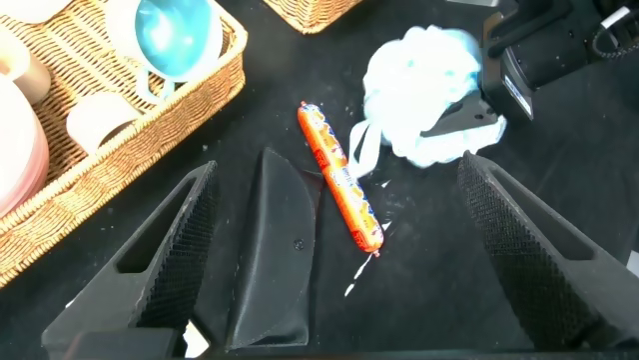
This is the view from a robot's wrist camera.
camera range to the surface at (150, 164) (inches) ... 12.1
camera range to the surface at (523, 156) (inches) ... 15.7
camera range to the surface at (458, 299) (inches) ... 12.3
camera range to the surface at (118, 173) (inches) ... 10.9
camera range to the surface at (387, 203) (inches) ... 13.4
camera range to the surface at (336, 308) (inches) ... 11.6
